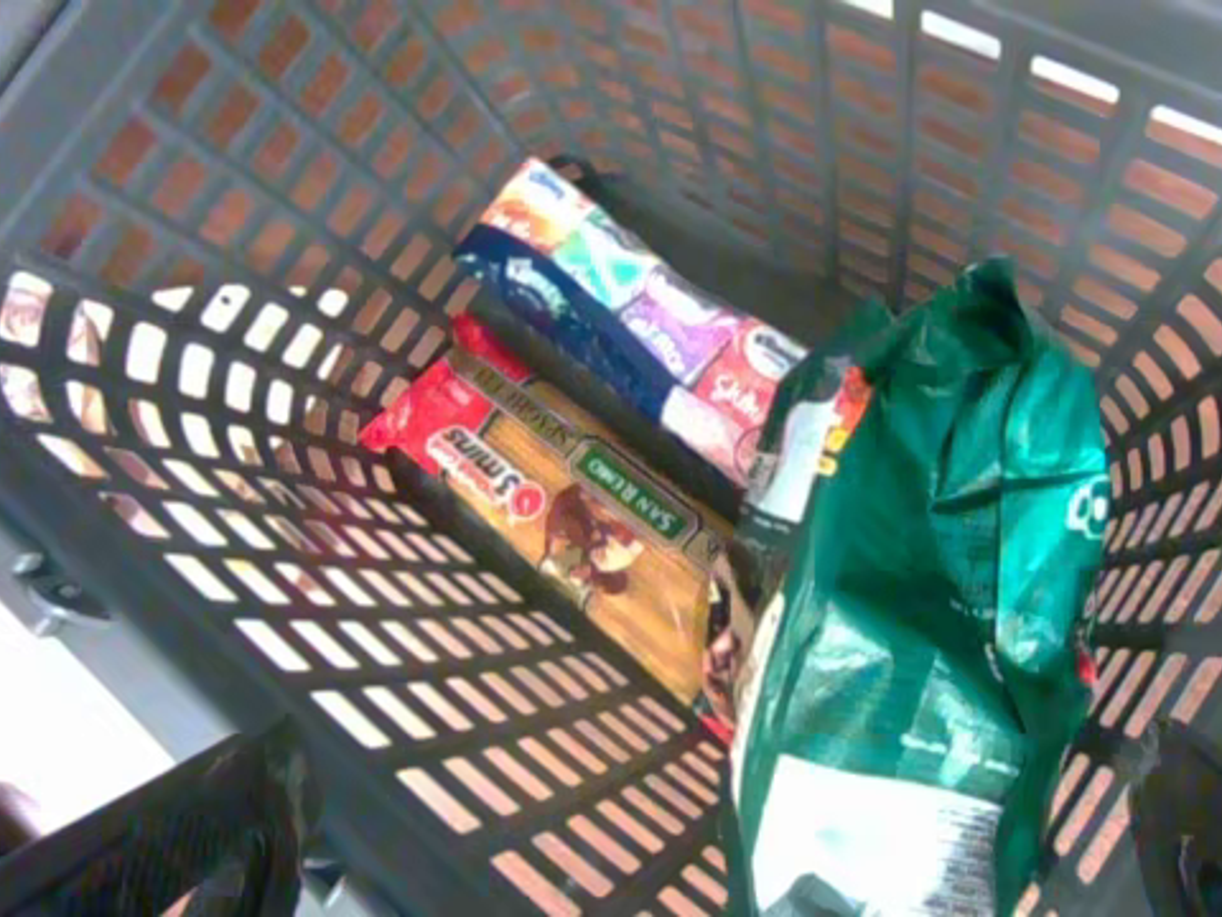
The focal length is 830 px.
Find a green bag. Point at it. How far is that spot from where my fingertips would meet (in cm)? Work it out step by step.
Where the fingertips would meet: at (723, 760), depth ≈ 9.5 cm
Green bag: at (912, 696), depth ≈ 19.4 cm
Ahead = object depth - fingertip depth = 19.4 - 9.5 = 9.9 cm
Right of the fingertips ≈ 4.4 cm
Down from the fingertips ≈ 2.2 cm
Distance = √(ahead² + right² + down²) = √(9.9² + 4.4² + 2.2²) = 11.1 cm
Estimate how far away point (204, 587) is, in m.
0.25
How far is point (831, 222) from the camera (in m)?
0.39
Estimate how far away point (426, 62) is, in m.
0.37
